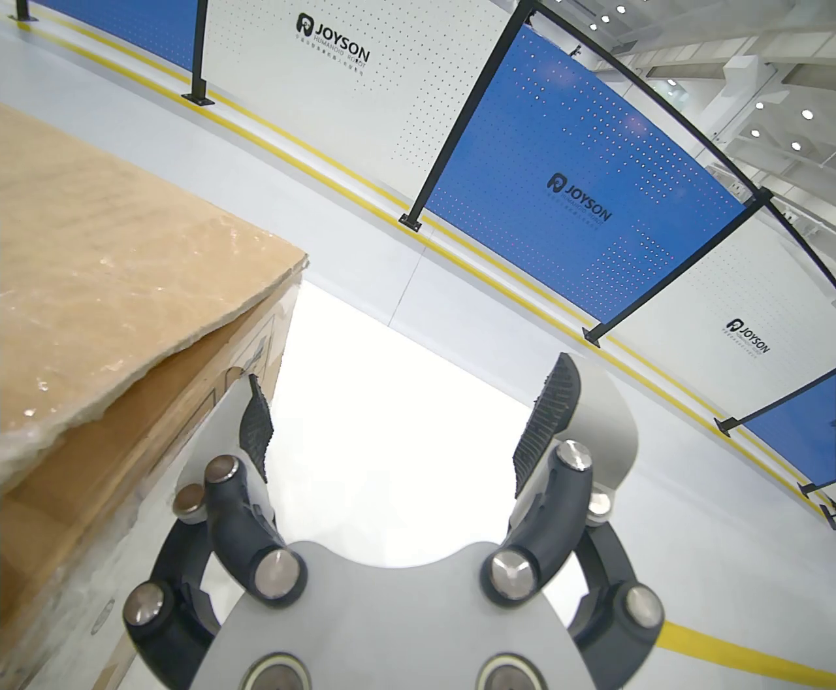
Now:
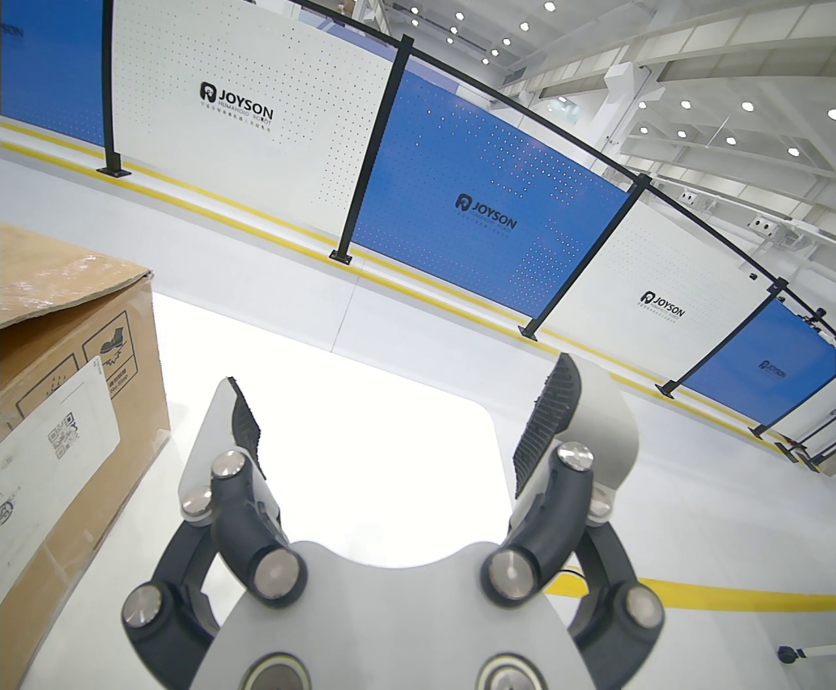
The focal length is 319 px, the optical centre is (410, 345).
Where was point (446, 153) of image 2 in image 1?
[547, 126]
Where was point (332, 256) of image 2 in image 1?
[401, 220]
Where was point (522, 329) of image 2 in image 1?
[586, 332]
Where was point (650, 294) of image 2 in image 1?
[739, 322]
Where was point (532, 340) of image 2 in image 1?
[595, 345]
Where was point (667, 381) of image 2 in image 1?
[727, 418]
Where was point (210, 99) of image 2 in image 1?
[306, 32]
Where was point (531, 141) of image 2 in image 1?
[650, 127]
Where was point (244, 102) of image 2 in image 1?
[341, 39]
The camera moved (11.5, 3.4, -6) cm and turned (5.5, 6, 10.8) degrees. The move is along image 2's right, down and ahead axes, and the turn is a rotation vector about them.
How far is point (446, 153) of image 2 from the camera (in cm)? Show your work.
Match in image 1: (547, 126)
Lens distortion: too large to triangulate
Depth by eye: about 172.1 cm
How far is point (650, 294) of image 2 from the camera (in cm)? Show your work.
Match in image 1: (739, 322)
Lens distortion: too large to triangulate
Depth by eye: about 211.9 cm
